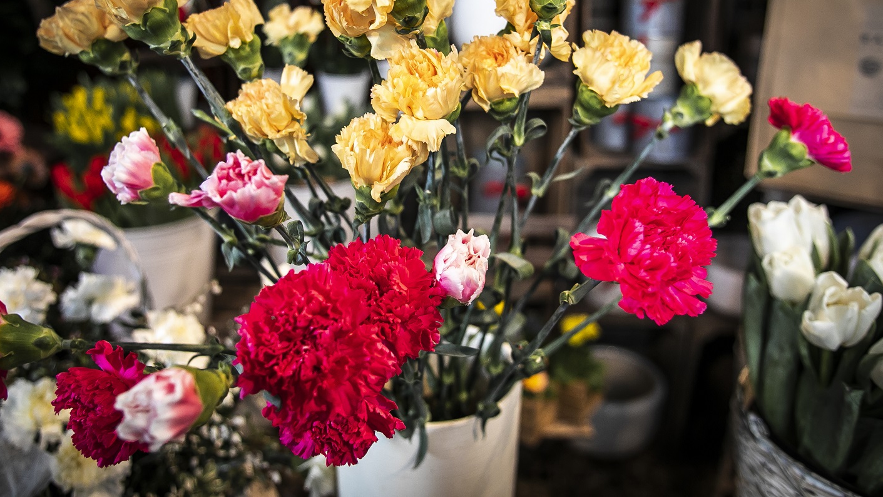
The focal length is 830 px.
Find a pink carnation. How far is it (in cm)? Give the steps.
Pixel: (651, 251)
Opposite edges: (613, 199), (697, 314)
Apparent span = √((697 − 613)² + (314 − 199)²) = 142 px
True span ≈ 6.9 cm
Distance from the camera = focal length × true span / apparent span = 830 × 6.9 / 142 = 40.3 cm
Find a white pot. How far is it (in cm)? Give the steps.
Pixel: (168, 261)
Opposite edges: (93, 263), (213, 259)
Apparent span = √((213 − 93)² + (263 − 259)²) = 120 px
True span ≈ 13.1 cm
Distance from the camera = focal length × true span / apparent span = 830 × 13.1 / 120 = 90.6 cm
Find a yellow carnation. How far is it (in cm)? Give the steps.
Pixel: (421, 94)
Opposite edges: (417, 141), (425, 49)
Apparent span = √((425 − 417)² + (141 − 49)²) = 92 px
True span ≈ 4.6 cm
Distance from the camera = focal length × true span / apparent span = 830 × 4.6 / 92 = 41.5 cm
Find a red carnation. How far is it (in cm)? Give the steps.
Pixel: (318, 364)
Opposite edges: (286, 276), (353, 462)
Apparent span = √((353 − 286)² + (462 − 276)²) = 198 px
True span ≈ 8.8 cm
Distance from the camera = focal length × true span / apparent span = 830 × 8.8 / 198 = 36.9 cm
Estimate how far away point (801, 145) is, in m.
0.51
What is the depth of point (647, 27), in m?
1.26
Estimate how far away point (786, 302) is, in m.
0.59
